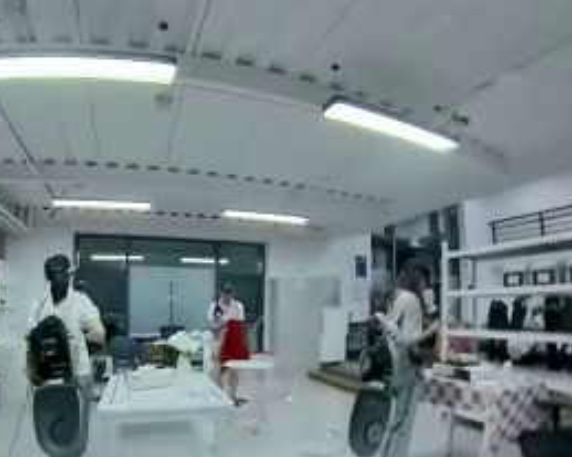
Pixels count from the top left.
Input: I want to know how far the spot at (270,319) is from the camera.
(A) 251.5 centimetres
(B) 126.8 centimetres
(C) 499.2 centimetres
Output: C
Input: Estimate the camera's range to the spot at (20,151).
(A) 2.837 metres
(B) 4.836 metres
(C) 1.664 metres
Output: A
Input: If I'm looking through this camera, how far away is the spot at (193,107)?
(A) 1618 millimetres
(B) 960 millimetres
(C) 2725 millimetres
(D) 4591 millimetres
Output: C
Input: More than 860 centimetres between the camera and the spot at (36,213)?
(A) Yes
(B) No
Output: B
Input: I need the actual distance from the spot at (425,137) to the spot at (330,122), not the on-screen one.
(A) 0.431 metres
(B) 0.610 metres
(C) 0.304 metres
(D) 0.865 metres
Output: D
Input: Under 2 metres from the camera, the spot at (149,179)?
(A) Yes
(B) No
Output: B
